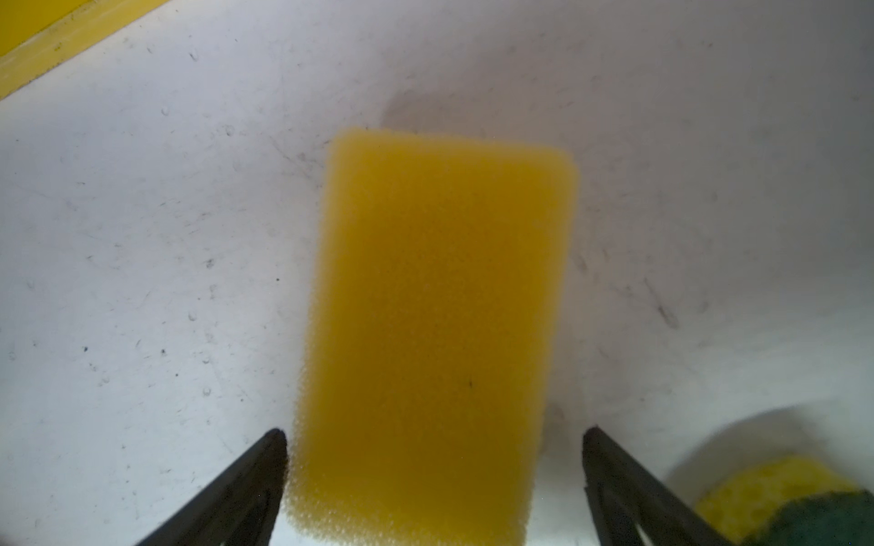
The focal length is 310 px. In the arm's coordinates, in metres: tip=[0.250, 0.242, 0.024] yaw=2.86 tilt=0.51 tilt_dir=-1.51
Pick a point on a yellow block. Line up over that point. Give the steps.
Yellow block: pixel (439, 307)
Where the gripper would land: (432, 443)
Offset right in the image ≈ 0.003 m
Offset up in the image ≈ 0.039 m
Image right, in the arm's axes = (cos(yaw), sin(yaw)) = (cos(2.86), sin(2.86)) = (-0.961, 0.278)
Image up, in the arm's axes = (-sin(yaw), cos(yaw)) = (-0.278, -0.961)
Move = offset right × image right + offset up × image up = 0.003 × (-0.961, 0.278) + 0.039 × (-0.278, -0.961) = (-0.014, -0.037) m
New position = tip + move = (0.250, 0.242) + (-0.014, -0.037) = (0.236, 0.205) m
Distance to move = √((-0.014)² + (-0.037)²) = 0.040 m
Lined up already (within 0.02 m)? 0.040 ≥ 0.02, so no
